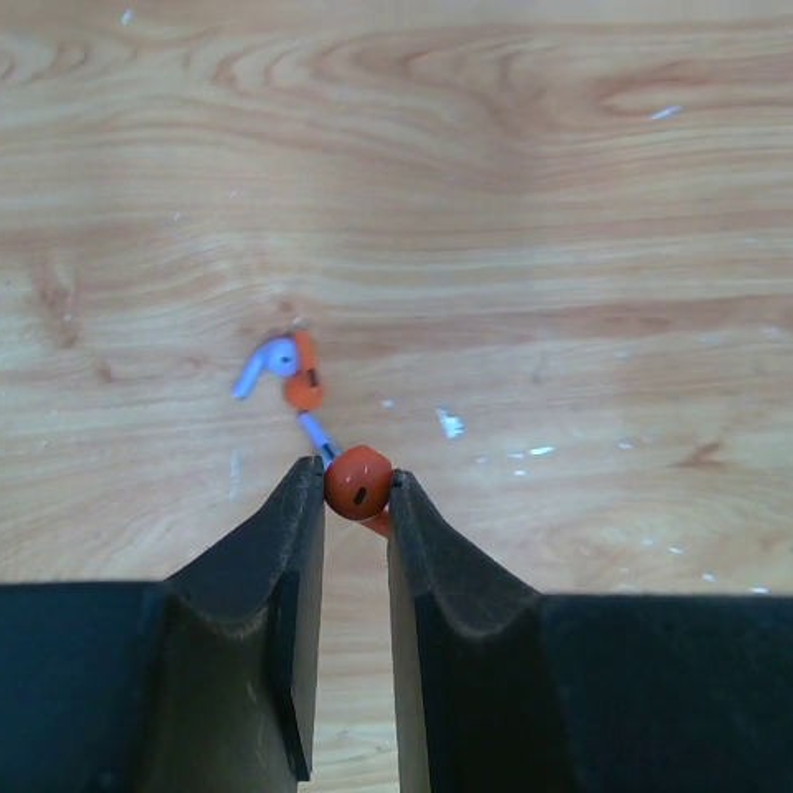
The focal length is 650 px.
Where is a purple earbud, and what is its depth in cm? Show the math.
Pixel: (276, 356)
Endpoints: (240, 377), (297, 350)
Size in the image = √((297 - 240)² + (377 - 350)²) = 63 px
True size ≈ 2.6 cm
Distance from the camera = focal length · true size / size in the image = 650 · 2.6 / 63 = 26.8 cm
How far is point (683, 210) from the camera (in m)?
0.275
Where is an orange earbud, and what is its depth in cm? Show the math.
Pixel: (303, 389)
Endpoints: (303, 331), (303, 410)
Size in the image = 410 - 331 = 79 px
True size ≈ 3.2 cm
Distance from the camera = focal length · true size / size in the image = 650 · 3.2 / 79 = 26.3 cm
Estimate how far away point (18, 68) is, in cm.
24.8
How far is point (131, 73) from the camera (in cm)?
25.2
